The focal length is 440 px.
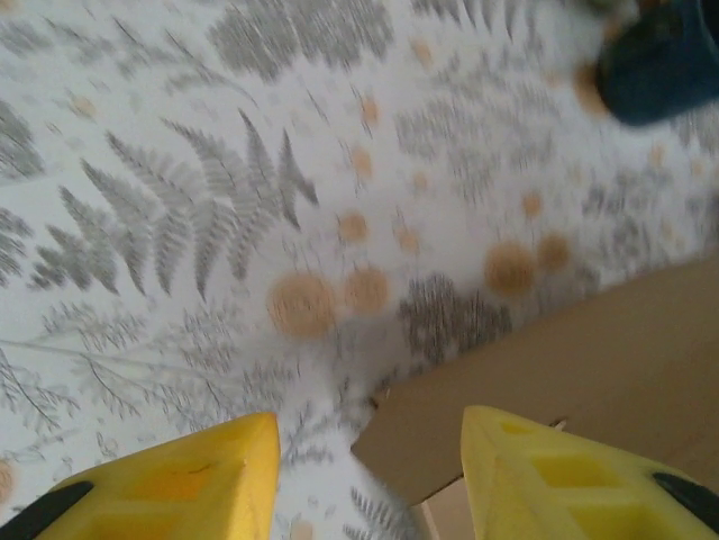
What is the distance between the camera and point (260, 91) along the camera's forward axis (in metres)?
0.26

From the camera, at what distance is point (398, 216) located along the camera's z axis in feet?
0.93

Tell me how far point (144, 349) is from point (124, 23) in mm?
182

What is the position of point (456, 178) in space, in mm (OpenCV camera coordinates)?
(64, -64, 301)

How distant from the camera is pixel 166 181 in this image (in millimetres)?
243

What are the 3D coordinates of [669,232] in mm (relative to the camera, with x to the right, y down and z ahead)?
(254, -32, 360)

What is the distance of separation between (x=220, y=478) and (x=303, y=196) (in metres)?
0.22

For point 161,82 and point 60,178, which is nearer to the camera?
point 60,178

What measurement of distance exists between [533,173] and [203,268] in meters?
0.24

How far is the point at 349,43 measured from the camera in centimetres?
28.6

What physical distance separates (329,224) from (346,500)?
0.539ft

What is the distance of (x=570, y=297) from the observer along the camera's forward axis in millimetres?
321

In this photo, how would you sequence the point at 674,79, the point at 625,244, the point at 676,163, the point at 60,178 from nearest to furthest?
the point at 60,178, the point at 674,79, the point at 625,244, the point at 676,163

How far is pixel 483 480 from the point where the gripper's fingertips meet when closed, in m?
0.03

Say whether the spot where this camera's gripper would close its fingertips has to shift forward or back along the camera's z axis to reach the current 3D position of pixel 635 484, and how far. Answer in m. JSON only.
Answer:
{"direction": "back", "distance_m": 0.033}

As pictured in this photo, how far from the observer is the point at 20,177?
0.726ft

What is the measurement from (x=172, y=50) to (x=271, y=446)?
248mm

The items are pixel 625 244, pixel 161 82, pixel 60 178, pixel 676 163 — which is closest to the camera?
pixel 60 178

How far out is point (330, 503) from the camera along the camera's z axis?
0.832 feet

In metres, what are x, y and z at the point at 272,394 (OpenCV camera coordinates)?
(-0.052, 0.070, 0.249)

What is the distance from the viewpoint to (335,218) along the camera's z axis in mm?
271

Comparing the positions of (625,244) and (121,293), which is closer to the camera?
(121,293)

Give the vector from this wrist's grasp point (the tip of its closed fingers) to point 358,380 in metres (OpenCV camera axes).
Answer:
(-0.004, 0.032, 0.172)

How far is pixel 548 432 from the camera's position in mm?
77

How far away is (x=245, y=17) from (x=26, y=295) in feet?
0.65

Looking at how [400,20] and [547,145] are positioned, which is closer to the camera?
[400,20]

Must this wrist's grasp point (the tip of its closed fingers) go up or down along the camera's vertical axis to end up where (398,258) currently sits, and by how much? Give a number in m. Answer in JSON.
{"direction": "up", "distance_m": 0.042}
